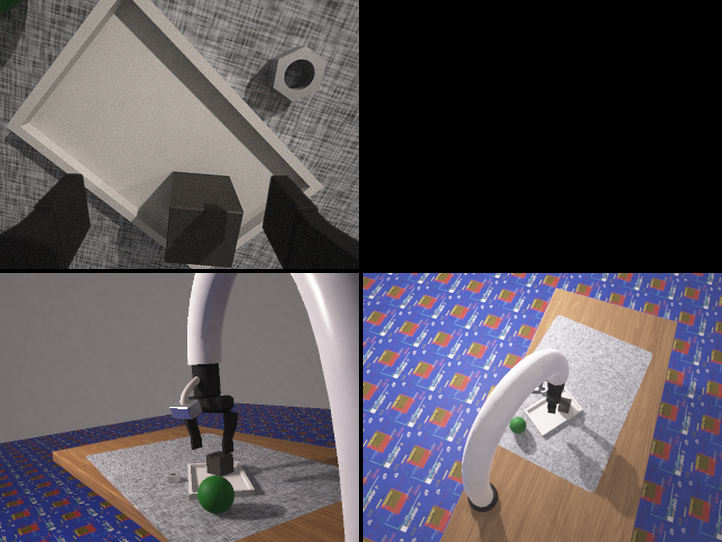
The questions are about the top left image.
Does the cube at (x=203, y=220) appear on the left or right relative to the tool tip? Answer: right
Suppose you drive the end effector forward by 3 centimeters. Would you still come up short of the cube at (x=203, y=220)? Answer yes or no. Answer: no
